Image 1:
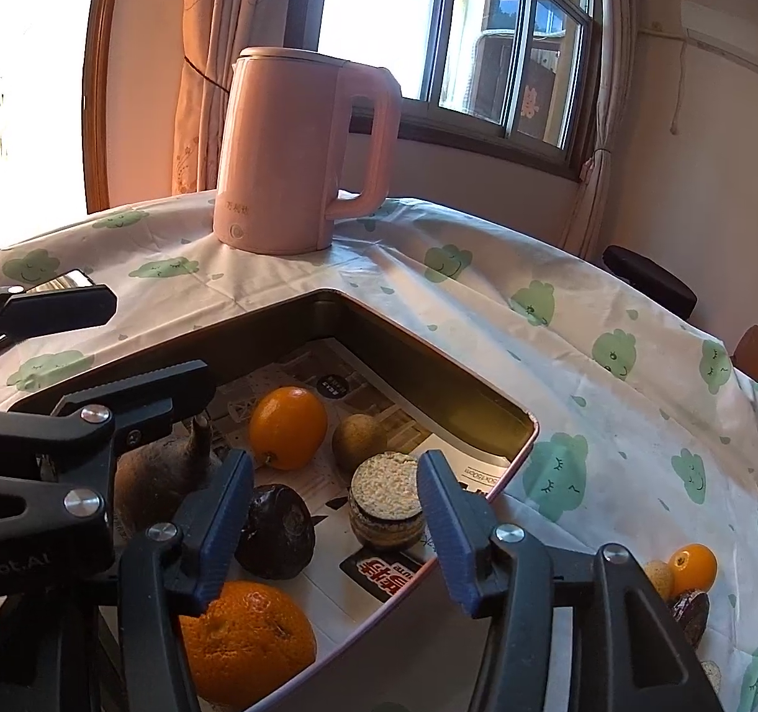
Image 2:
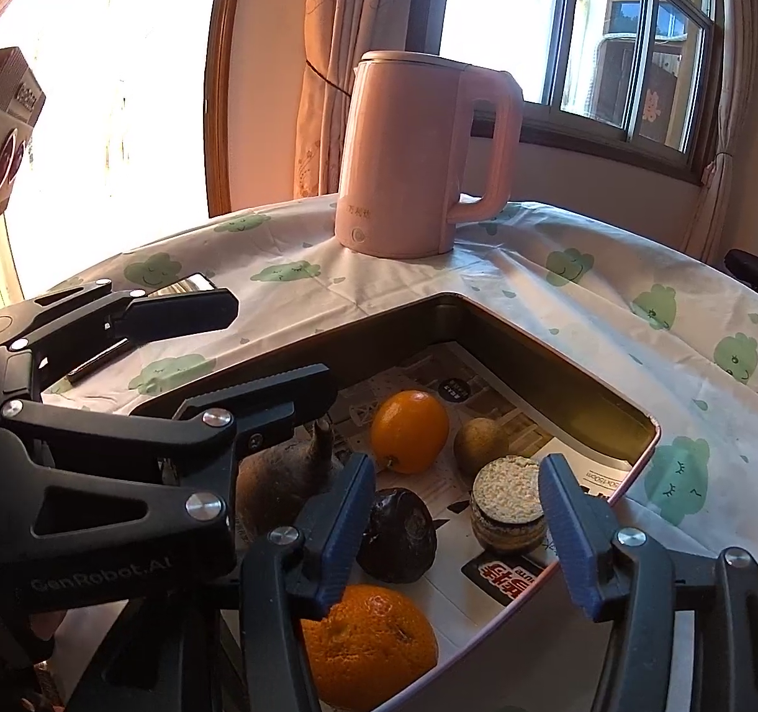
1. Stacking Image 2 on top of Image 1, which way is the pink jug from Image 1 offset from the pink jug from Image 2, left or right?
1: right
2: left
2
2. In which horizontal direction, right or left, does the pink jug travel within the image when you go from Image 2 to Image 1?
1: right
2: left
2
